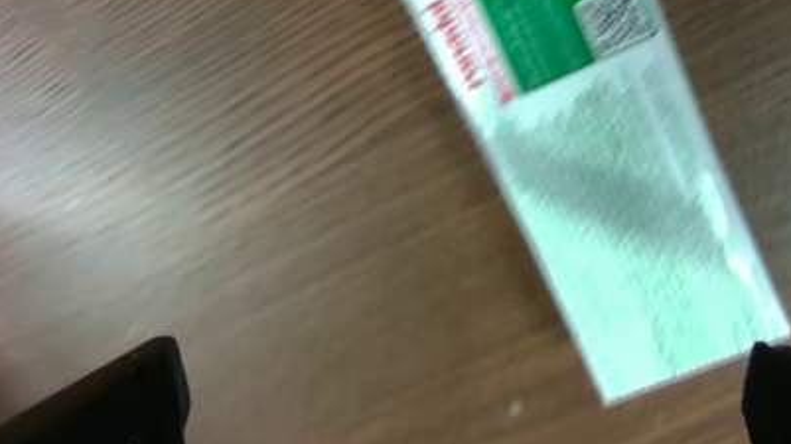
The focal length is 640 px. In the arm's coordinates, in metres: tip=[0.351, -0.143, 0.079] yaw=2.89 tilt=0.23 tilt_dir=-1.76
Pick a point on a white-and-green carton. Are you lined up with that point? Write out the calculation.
White-and-green carton: at (537, 10)
Going straight down, the gripper lands at: (487, 197)
Offset right in the image ~ 0.011 m
Offset up in the image ~ 0.052 m
Image right, in the arm's axes = (cos(yaw), sin(yaw)) = (cos(2.89), sin(2.89)) = (-0.969, 0.249)
Image up, in the arm's axes = (-sin(yaw), cos(yaw)) = (-0.249, -0.969)
Move = offset right * image right + offset up * image up = 0.011 * (-0.969, 0.249) + 0.052 * (-0.249, -0.969) = (-0.024, -0.048) m
Target = tip + move = (0.351, -0.143) + (-0.024, -0.048) = (0.327, -0.191) m
Length of the move = sqrt((-0.024)**2 + (-0.048)**2) = 0.054 m
Lined up (within 0.02 m)? 0.054 >= 0.02, so no
